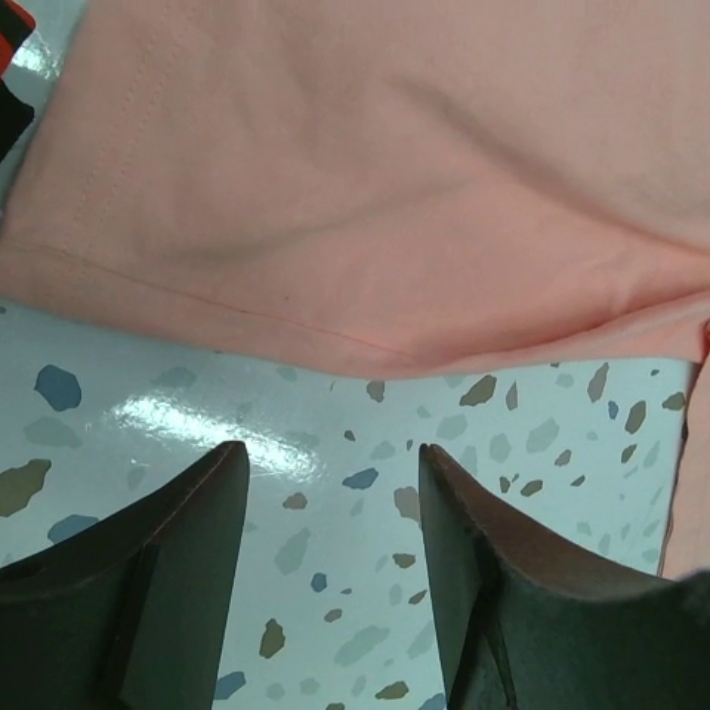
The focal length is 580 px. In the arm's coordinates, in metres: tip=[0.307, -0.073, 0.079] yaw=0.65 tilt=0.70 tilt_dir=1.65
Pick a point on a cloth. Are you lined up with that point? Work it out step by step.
Cloth: pixel (372, 188)
Where the gripper would land, going straight down: (257, 379)
Offset right in the image ≈ 0.044 m
Offset up in the image ≈ 0.068 m
Image right, in the arm's axes = (cos(yaw), sin(yaw)) = (cos(0.65), sin(0.65)) = (0.796, 0.605)
Image up, in the arm's axes = (-sin(yaw), cos(yaw)) = (-0.605, 0.796)
Move = offset right · image right + offset up · image up = 0.044 · (0.796, 0.605) + 0.068 · (-0.605, 0.796) = (-0.006, 0.081) m
Goal = tip + move = (0.307, -0.073) + (-0.006, 0.081) = (0.301, 0.008) m
Length of the move = √((-0.006)² + 0.081²) = 0.081 m
Lined up (within 0.02 m)? 0.081 ≥ 0.02, so no
